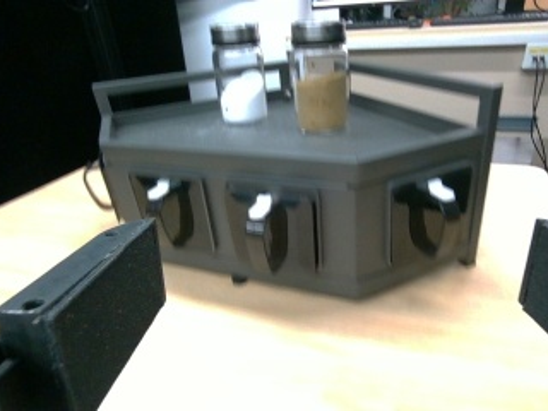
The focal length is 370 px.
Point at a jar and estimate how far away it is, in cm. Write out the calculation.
Position in the image: (237, 38)
Endpoints: (235, 24), (243, 122)
Size in the image = √((243 - 235)² + (122 - 24)²) = 98 px
Actual size ≈ 11.2 cm
Distance = focal length × actual size / size in the image = 370 × 11.2 / 98 = 42.3 cm
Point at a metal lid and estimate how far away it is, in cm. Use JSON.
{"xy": [309, 31], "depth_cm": 38.3}
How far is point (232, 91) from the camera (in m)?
0.456
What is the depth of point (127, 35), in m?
1.307
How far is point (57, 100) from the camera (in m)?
1.180
